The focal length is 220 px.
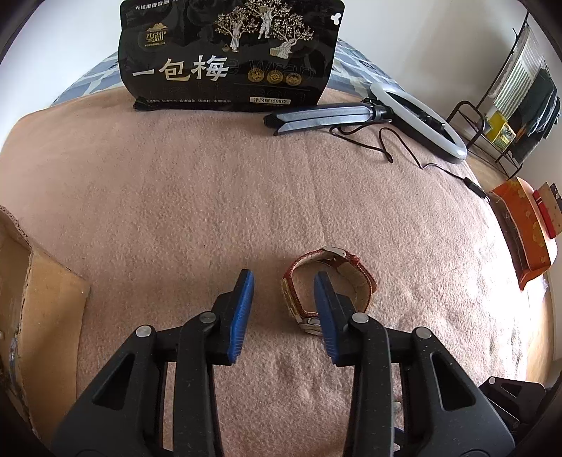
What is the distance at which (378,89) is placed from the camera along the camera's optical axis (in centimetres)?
33.7

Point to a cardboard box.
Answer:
[31, 291]

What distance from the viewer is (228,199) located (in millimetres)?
163

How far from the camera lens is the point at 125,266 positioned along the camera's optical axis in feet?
0.388

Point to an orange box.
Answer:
(523,225)

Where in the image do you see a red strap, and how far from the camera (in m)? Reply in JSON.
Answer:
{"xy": [289, 292], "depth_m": 0.122}

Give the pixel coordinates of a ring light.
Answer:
[417,119]

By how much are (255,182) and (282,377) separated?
14.6 centimetres

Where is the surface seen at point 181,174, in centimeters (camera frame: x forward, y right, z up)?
(16.5, -8.4, 3.9)

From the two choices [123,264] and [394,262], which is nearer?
[123,264]

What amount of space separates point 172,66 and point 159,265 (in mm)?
197

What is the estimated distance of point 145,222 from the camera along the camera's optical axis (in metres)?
0.138

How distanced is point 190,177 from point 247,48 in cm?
14.2

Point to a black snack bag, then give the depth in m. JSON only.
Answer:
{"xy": [228, 56], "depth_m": 0.168}

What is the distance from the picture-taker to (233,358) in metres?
0.065

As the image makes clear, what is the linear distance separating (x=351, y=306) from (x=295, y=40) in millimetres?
232

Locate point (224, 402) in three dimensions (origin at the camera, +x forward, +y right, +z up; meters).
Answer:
(0.090, -0.033, -0.105)

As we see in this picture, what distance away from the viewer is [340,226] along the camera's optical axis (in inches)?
6.77

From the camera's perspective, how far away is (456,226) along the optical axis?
0.702ft

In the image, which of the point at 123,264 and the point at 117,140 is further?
the point at 117,140

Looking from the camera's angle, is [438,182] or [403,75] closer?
[438,182]

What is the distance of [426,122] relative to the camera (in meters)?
0.374
